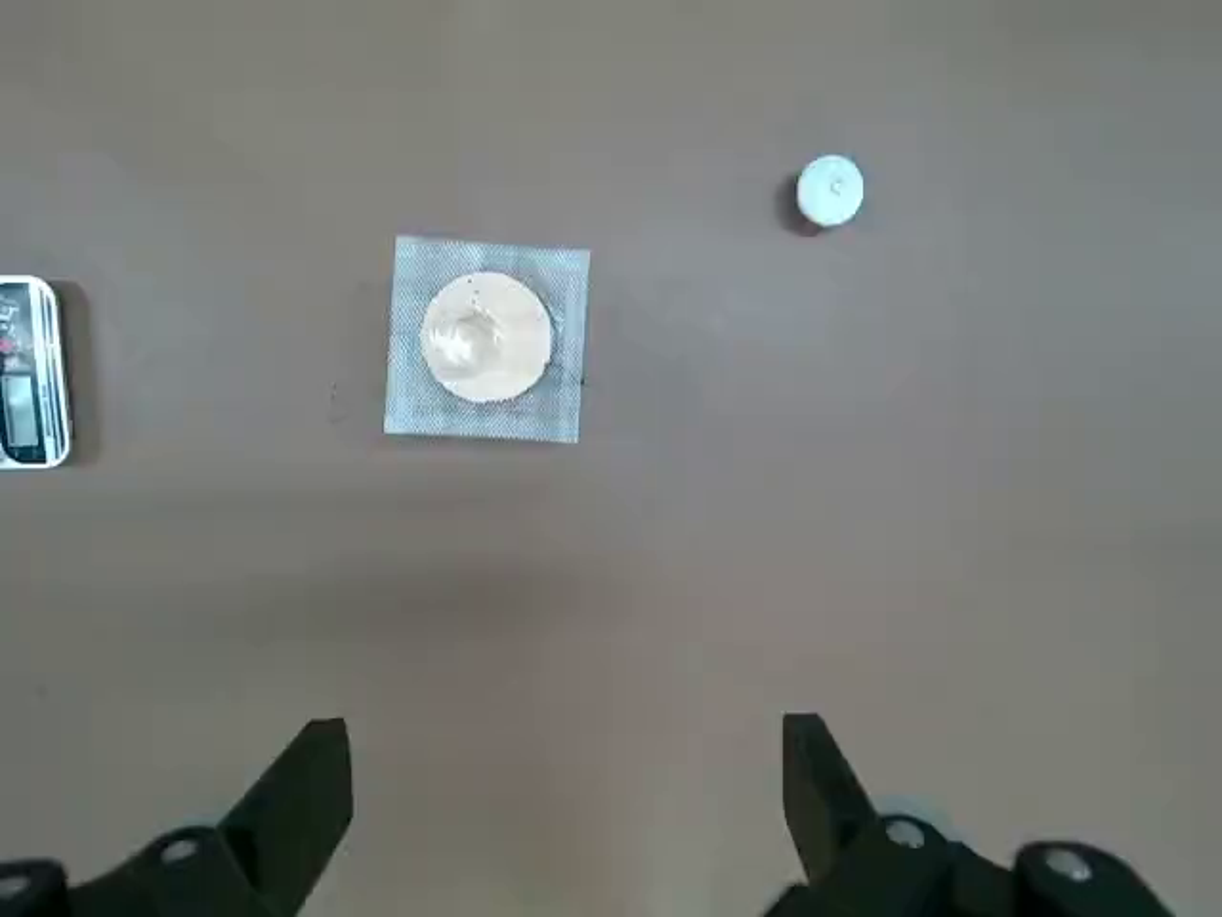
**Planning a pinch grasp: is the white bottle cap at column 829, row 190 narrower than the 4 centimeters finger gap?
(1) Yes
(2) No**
(2)

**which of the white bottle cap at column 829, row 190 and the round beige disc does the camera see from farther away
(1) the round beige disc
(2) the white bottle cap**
(2)

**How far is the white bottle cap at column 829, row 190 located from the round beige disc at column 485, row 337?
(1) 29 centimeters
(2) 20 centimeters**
(1)

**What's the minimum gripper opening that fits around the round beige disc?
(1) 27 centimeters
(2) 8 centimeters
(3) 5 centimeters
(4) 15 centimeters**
(2)

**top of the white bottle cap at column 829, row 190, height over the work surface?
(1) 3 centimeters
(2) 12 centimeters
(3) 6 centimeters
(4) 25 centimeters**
(1)

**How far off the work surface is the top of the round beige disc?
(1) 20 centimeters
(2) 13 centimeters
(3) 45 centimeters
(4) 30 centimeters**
(2)

